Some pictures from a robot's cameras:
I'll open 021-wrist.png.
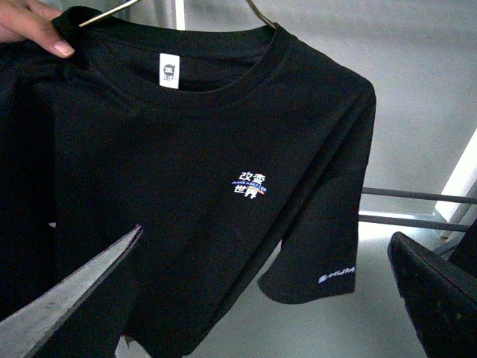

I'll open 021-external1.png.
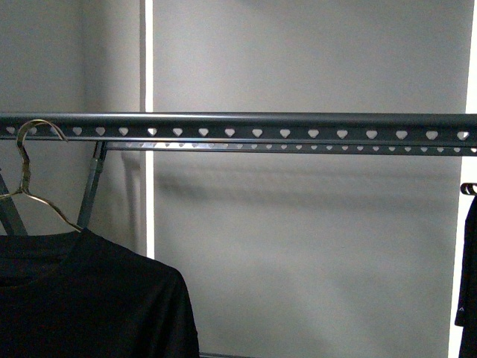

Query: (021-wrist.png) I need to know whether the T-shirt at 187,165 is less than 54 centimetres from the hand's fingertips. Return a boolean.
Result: true
